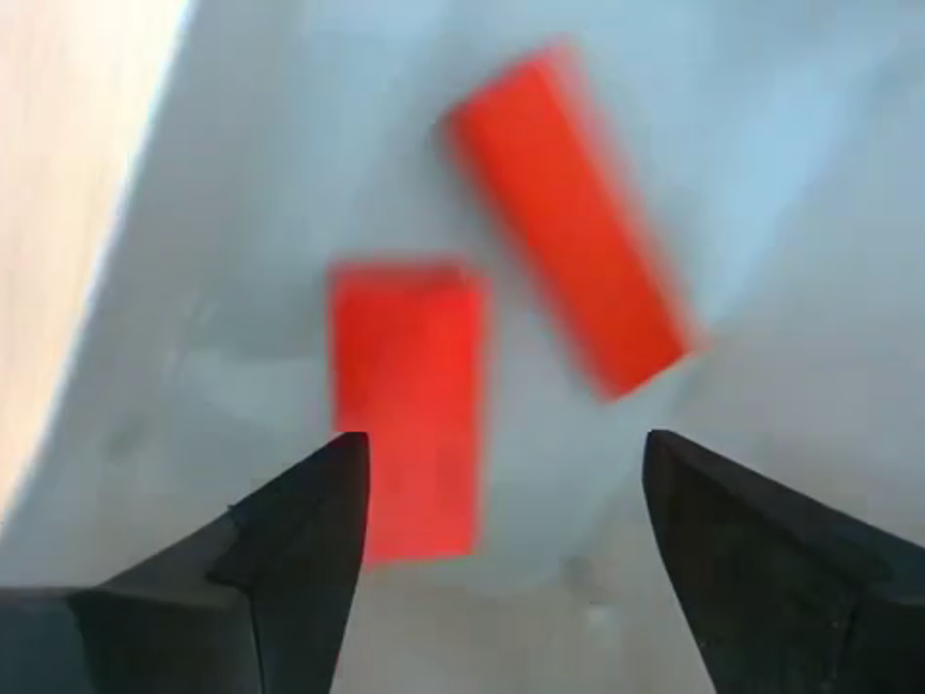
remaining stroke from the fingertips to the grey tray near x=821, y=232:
7.0 centimetres.
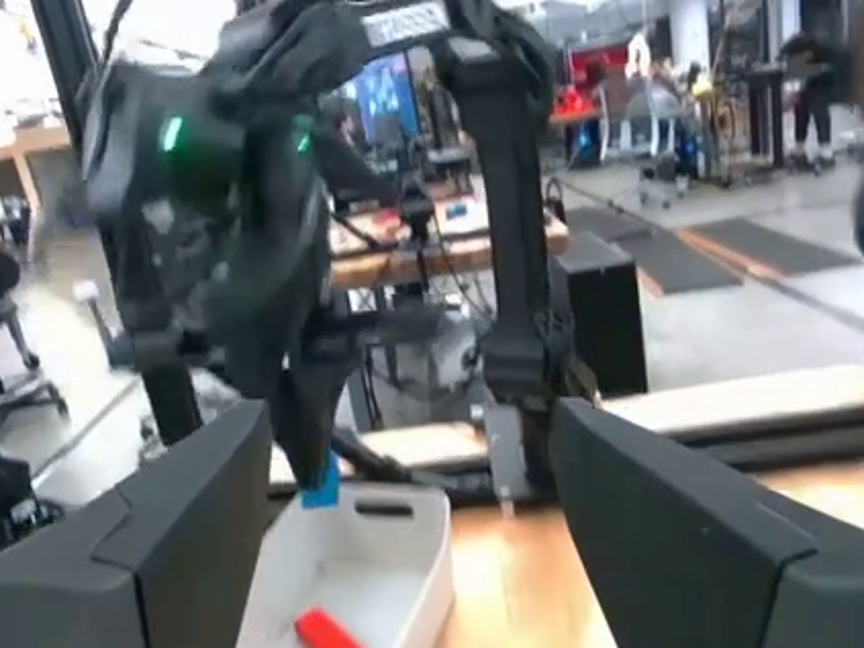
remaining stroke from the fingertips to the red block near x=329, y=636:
28.0 centimetres.
